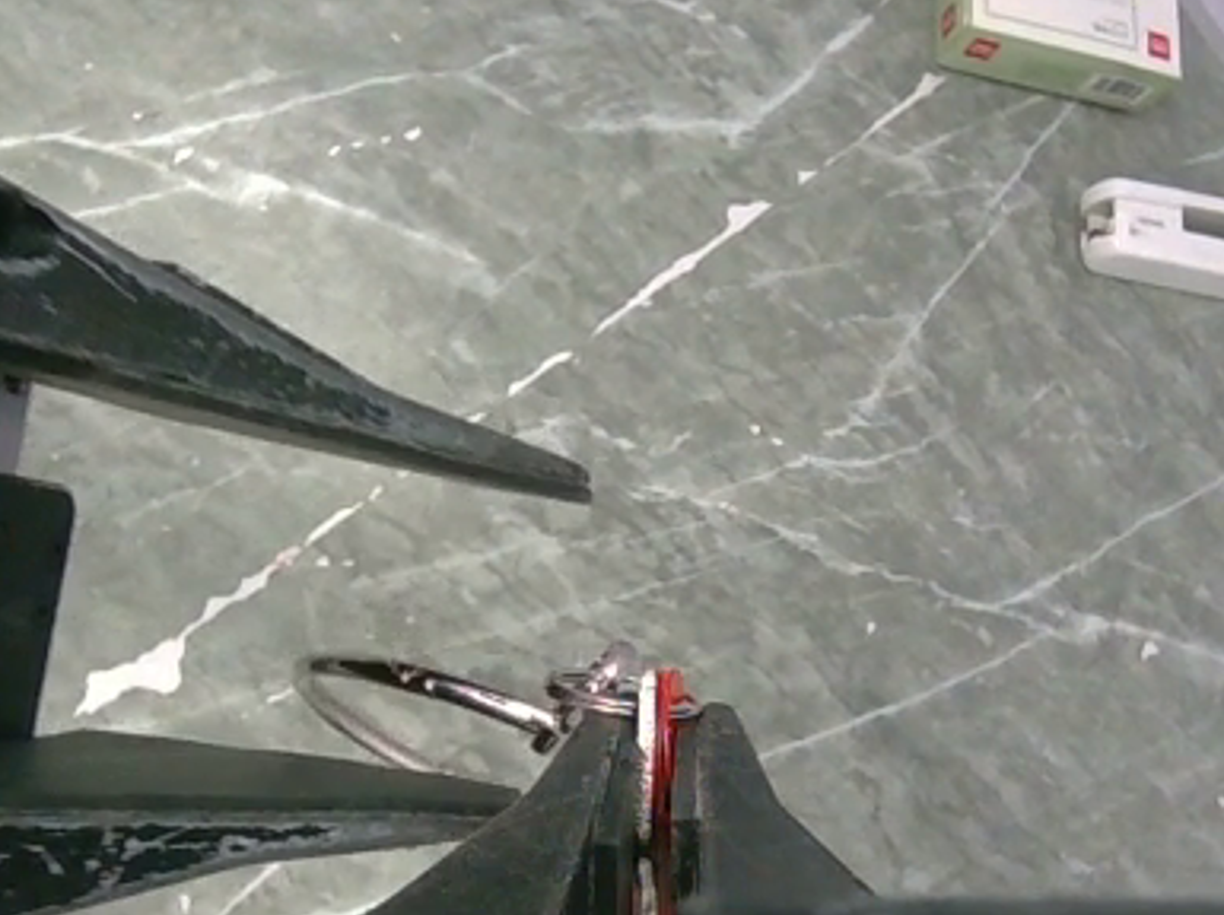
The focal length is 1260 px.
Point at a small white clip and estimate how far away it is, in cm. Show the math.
Pixel: (1158, 236)
Endpoints: (1172, 286), (1192, 192)
Size in pixels = √((1192 - 1172)² + (286 - 192)²) = 96 px
True size ≈ 4.3 cm
Distance = focal length × true size / size in pixels = 1260 × 4.3 / 96 = 56.4 cm
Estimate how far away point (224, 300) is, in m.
0.152
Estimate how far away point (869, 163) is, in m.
0.547
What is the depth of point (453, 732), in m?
0.444
